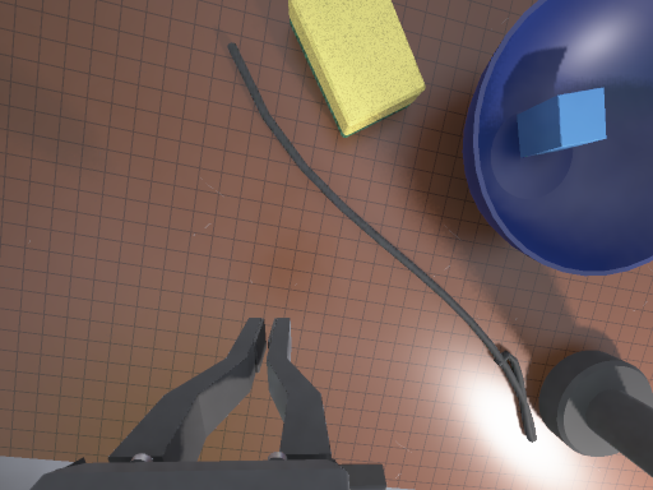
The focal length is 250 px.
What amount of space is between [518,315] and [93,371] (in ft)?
1.149

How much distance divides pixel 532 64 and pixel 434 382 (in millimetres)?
257

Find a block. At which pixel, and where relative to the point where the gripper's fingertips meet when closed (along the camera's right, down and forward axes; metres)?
(563, 123), offset (0.186, -0.129, 0.025)

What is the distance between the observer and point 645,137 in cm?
18.5

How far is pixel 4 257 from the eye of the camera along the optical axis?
182 millimetres

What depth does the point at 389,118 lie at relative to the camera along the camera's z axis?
0.193m

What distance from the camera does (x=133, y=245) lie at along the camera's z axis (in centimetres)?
18.8

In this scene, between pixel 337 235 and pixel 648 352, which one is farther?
pixel 648 352

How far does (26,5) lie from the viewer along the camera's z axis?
0.166 meters

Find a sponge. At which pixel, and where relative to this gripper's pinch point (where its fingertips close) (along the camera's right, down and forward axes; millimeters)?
[357,59], offset (51, -166, 18)

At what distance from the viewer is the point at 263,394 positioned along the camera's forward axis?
0.687ft

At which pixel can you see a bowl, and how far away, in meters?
(579, 185), 0.205 meters

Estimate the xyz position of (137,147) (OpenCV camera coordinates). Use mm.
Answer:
(-135, -70, 181)

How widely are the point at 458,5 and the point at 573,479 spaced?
1.417 feet

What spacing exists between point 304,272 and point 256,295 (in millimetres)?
41

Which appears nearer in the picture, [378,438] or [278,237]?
[278,237]

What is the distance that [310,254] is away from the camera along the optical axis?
0.200 m

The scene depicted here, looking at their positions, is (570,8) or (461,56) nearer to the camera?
(570,8)

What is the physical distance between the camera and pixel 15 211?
179 mm

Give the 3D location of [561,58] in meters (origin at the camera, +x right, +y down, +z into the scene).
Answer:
(0.167, -0.133, 0.180)
